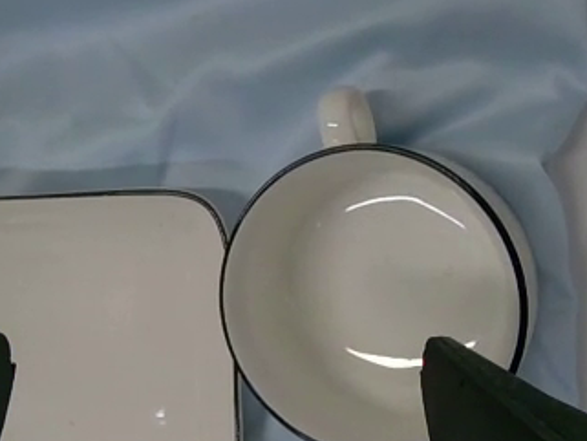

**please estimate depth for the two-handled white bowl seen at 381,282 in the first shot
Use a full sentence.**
Seen from the camera, the two-handled white bowl seen at 381,282 in the first shot lies at a depth of 280 millimeters.

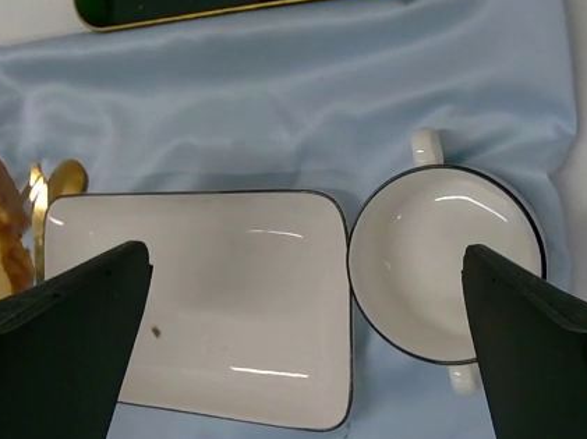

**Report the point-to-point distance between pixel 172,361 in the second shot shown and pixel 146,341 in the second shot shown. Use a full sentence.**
Taking depth into account, pixel 172,361 in the second shot shown and pixel 146,341 in the second shot shown are 27 millimeters apart.

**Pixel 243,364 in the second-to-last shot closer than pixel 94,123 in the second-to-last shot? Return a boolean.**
true

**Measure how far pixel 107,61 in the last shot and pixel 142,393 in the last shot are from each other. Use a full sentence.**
Between pixel 107,61 in the last shot and pixel 142,393 in the last shot, the distance is 249 millimeters.

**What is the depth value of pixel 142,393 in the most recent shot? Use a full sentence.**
The distance between the lens and pixel 142,393 in the most recent shot is 411 millimeters.

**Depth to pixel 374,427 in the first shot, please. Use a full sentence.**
The depth of pixel 374,427 in the first shot is 259 millimeters.

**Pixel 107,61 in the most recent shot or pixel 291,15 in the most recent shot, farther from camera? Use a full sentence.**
Between pixel 107,61 in the most recent shot and pixel 291,15 in the most recent shot, the object deeper in the scene is pixel 107,61 in the most recent shot.

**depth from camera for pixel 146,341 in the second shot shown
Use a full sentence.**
The estimated depth of pixel 146,341 in the second shot shown from the camera is 423 millimeters.

